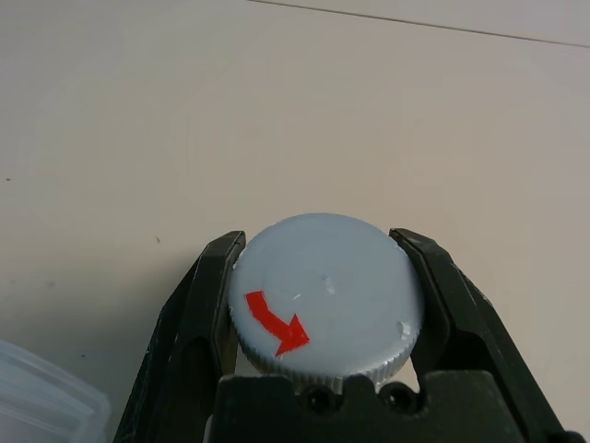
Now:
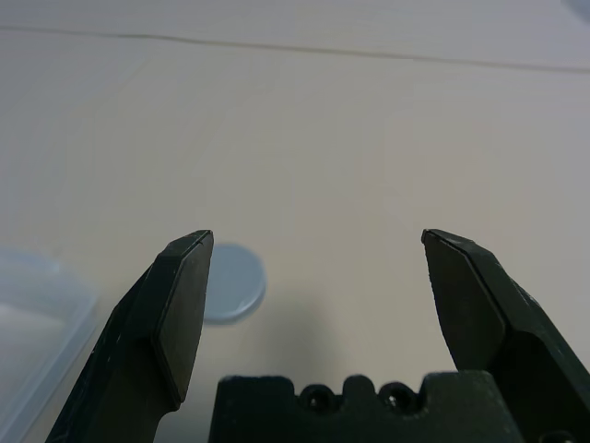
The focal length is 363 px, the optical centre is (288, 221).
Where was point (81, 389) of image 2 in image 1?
on the gripper
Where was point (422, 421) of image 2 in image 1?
on the gripper
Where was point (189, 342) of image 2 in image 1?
on the gripper
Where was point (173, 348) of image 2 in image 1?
on the gripper
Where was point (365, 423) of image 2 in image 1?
on the gripper
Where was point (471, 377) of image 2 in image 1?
on the gripper
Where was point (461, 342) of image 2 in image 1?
on the gripper
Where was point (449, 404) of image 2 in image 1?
on the gripper
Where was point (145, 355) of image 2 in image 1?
on the gripper
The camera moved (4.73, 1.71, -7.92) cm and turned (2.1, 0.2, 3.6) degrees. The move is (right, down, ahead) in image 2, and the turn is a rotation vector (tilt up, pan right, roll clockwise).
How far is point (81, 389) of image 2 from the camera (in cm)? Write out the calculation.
Same point in image 1: it moves with the camera, so can't triangulate
Estimated depth ≈ 6.8 cm
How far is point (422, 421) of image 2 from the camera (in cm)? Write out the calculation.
Same point in image 1: it moves with the camera, so can't triangulate
Estimated depth ≈ 5.5 cm
